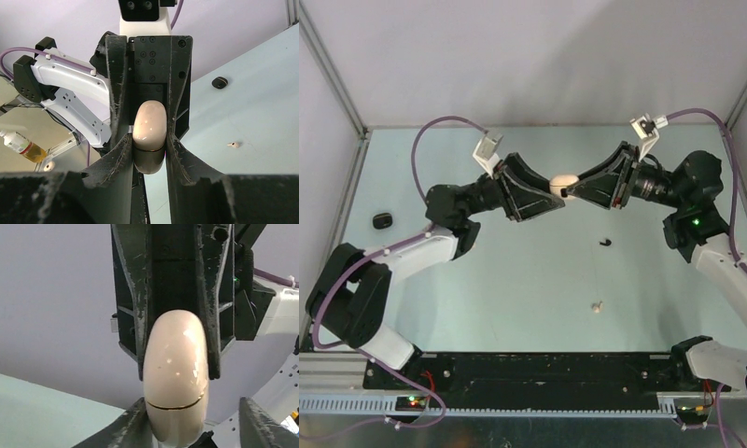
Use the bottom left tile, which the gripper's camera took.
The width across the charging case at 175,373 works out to 1in.
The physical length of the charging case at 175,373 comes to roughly 2in.
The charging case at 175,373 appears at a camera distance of 5in.
